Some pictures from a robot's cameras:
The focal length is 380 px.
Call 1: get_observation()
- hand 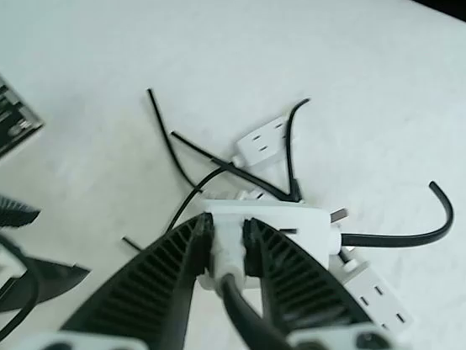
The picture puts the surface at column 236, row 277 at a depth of 10.9 cm.
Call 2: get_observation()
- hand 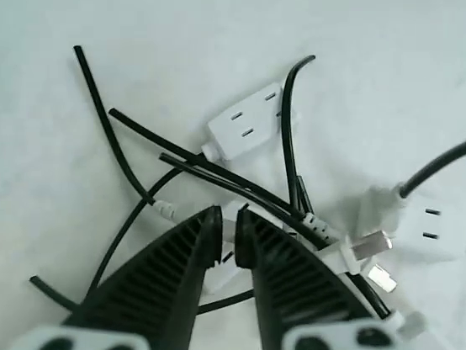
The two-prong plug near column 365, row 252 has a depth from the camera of 18.8 cm.
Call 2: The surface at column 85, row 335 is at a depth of 7.6 cm.
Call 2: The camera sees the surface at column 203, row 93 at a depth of 24.1 cm.
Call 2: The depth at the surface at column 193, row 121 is 23.4 cm.
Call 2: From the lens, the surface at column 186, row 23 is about 26.1 cm away.
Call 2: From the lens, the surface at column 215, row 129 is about 20.9 cm away.
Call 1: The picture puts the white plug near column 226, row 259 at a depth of 11.2 cm.
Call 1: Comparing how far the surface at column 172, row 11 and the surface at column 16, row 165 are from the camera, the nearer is the surface at column 16, row 165.
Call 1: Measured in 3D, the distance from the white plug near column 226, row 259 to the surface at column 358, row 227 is 21.2 cm.
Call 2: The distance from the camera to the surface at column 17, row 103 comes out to 24.7 cm.
